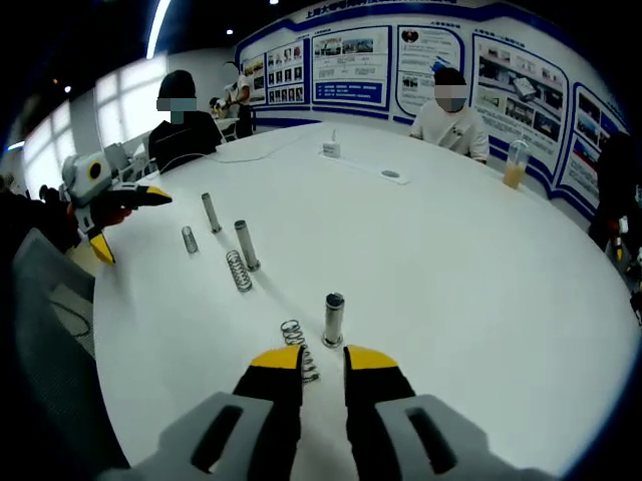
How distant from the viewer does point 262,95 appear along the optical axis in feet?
10.014

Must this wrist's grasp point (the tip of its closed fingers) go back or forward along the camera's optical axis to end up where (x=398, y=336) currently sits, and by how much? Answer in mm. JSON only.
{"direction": "forward", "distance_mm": 33}

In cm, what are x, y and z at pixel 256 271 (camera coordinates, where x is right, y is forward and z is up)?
(-7.2, 21.4, -2.5)

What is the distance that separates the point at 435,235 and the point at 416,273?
8.6 cm

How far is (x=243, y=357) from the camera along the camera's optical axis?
14.3 centimetres

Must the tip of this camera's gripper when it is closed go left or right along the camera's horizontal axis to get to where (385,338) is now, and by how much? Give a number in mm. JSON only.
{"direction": "right", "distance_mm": 46}

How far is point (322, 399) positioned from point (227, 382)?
0.073 m

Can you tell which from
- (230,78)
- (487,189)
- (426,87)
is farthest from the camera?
(230,78)

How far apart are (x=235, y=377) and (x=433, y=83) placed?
2.287 metres

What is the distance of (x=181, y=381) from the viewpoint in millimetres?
117

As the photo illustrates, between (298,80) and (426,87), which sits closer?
(426,87)

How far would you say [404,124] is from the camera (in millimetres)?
1806

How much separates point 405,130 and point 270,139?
68.55 inches

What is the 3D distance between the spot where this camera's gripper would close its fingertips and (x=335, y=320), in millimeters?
16

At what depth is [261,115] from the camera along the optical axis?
3386mm

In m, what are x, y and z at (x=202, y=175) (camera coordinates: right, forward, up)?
(-0.313, 0.453, 0.183)

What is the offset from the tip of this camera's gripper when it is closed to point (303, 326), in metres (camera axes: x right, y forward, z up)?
(-0.022, 0.043, -0.004)

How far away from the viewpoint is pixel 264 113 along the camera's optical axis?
330.5 centimetres

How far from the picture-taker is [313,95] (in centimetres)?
237.0

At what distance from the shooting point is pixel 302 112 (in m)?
2.679

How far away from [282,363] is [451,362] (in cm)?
14.1

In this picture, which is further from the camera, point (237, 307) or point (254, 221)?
point (254, 221)

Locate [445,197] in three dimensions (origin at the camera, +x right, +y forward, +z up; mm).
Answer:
(236, 356, 97)

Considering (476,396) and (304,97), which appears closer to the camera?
(476,396)

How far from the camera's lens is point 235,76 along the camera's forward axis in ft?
10.135

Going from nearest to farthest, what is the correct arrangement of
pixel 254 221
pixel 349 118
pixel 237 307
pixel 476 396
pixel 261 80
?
pixel 476 396 → pixel 237 307 → pixel 254 221 → pixel 349 118 → pixel 261 80

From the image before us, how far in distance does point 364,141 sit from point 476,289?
0.634m
